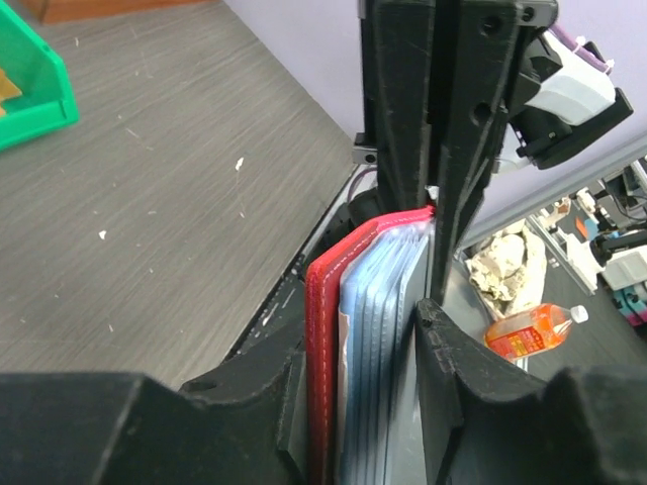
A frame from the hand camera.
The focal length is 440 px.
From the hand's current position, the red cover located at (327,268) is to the left.
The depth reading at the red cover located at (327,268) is 10.7 centimetres.
